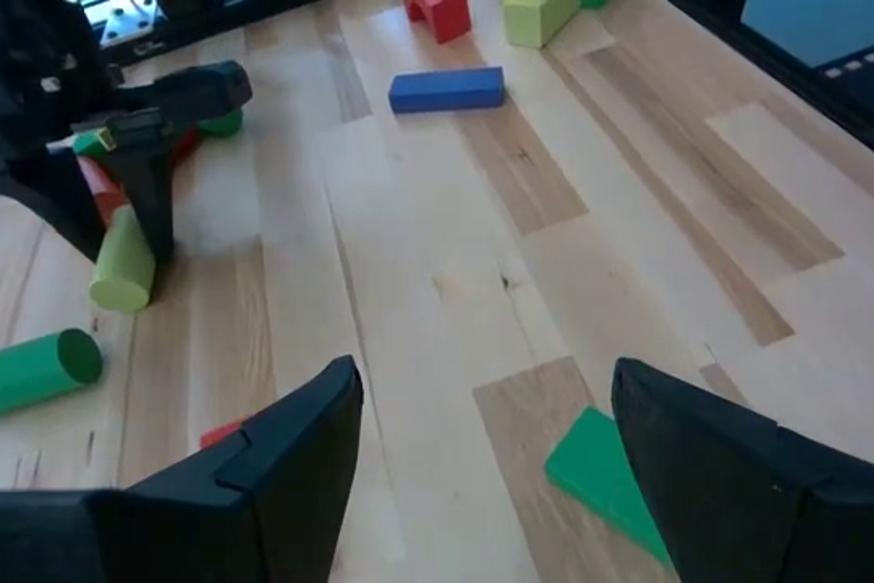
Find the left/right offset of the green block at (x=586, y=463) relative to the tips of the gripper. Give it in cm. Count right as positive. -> 4.2
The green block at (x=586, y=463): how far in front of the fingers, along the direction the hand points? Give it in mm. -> 59
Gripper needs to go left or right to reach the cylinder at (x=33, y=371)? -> left
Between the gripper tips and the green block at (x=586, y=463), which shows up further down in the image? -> the green block at (x=586, y=463)
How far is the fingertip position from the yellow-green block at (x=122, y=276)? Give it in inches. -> 10.0
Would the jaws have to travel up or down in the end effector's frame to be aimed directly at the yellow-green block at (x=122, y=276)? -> down
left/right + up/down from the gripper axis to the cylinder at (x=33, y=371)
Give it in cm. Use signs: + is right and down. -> (-20.6, 6.4)
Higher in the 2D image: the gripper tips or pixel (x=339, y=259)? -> pixel (x=339, y=259)
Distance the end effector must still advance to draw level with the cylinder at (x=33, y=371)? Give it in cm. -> 12.5
